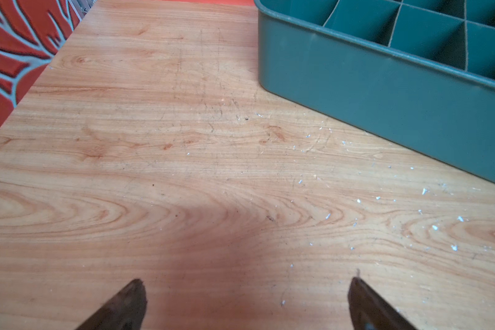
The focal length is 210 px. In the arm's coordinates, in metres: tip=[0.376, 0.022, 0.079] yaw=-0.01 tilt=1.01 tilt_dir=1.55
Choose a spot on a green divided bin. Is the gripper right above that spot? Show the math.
Green divided bin: at (417, 65)
Spot straight below the gripper: (241, 296)
Error right in the picture ≈ 0.131 m
Error up in the picture ≈ 0.135 m
Picture right, in the arm's axes = (cos(yaw), sin(yaw)) = (cos(-0.01), sin(-0.01)) = (1.000, -0.010)
Picture up, in the arm's axes = (-sin(yaw), cos(yaw)) = (0.010, 1.000)
Move = error right * picture right + error up * picture up = 0.131 * (1.000, -0.010) + 0.135 * (0.010, 1.000) = (0.132, 0.134) m
New position = tip + move = (0.376, 0.022) + (0.132, 0.134) = (0.508, 0.156) m
Length of the move = sqrt(0.132^2 + 0.134^2) = 0.188 m
Lined up (within 0.02 m)? 0.188 >= 0.02, so no
